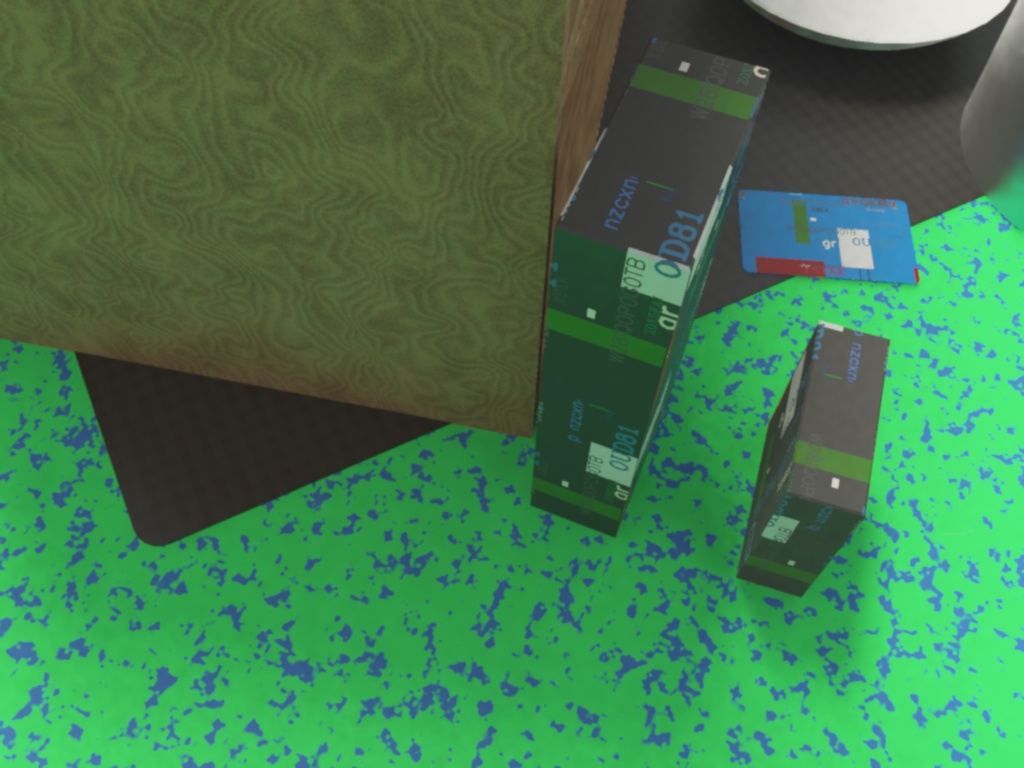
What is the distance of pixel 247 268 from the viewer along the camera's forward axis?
0.36m

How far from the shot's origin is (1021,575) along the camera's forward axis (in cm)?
39.8

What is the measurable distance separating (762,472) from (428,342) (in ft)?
0.49

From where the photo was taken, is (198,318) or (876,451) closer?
(198,318)

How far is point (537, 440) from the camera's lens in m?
0.36

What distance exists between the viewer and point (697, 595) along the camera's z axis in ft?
1.28

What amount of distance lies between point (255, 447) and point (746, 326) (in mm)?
231

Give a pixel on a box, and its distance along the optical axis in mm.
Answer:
(635,274), 262 mm

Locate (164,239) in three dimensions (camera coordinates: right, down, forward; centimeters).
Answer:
(-12.7, -5.3, 35.7)

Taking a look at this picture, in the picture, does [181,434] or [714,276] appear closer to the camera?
[181,434]

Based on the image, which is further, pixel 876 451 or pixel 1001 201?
pixel 1001 201

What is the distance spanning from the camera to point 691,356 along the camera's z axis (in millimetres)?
452

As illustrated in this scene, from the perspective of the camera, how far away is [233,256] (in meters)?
0.36

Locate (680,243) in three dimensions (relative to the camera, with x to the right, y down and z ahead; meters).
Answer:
(0.044, -0.037, 0.257)

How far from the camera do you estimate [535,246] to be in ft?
1.04

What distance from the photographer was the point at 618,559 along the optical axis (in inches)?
15.68

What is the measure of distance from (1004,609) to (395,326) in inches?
10.49

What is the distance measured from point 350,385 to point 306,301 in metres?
0.06
